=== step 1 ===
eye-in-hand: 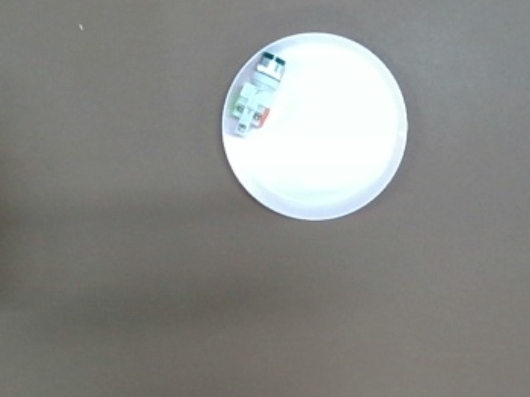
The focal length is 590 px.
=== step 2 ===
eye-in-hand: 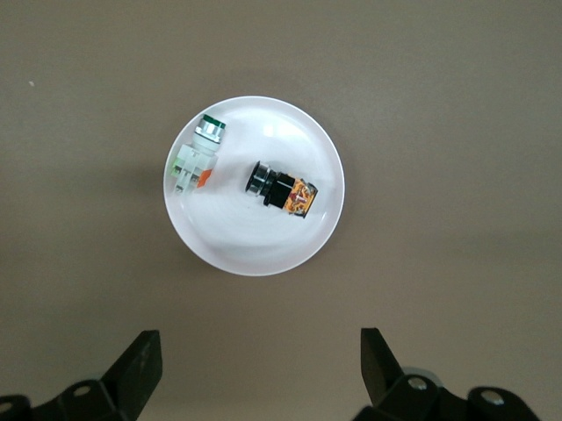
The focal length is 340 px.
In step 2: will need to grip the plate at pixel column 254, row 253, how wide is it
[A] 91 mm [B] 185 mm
[B] 185 mm
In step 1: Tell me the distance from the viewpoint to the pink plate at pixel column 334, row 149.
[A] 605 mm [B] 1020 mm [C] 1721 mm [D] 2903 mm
[A] 605 mm
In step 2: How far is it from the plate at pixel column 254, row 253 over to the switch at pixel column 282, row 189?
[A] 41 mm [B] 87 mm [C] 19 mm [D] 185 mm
[B] 87 mm
